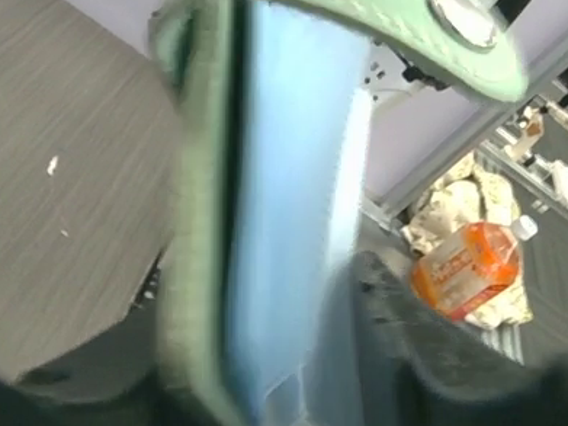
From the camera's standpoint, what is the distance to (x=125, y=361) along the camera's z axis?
0.08 metres

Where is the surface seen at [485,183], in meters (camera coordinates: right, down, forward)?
(0.351, -0.051, 1.081)

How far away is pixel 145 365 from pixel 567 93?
1.02m

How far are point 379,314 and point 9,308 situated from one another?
0.56m

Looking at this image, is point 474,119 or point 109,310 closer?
point 109,310

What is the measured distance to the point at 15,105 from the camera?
728mm

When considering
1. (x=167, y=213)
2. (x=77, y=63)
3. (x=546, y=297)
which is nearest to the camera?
(x=167, y=213)

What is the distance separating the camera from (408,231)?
102.6 centimetres

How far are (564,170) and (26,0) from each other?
1268 millimetres

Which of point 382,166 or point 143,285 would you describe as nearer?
point 143,285

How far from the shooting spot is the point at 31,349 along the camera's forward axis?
0.58 metres

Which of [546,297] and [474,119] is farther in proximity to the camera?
[546,297]

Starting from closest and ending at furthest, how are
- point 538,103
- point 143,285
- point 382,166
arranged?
point 143,285, point 382,166, point 538,103

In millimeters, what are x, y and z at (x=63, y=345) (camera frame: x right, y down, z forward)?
(-205, 122, 596)

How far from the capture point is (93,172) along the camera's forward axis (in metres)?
0.74

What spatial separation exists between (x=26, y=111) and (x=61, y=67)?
0.339 ft

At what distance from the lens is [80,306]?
629 millimetres

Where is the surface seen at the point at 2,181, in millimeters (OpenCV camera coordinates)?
(-293, -34, 659)

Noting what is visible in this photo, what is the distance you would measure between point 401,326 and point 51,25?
0.86 m

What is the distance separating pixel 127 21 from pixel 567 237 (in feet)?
11.71

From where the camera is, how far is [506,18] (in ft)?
1.68

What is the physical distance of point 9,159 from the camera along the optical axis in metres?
0.68

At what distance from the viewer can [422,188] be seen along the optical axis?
1.00m
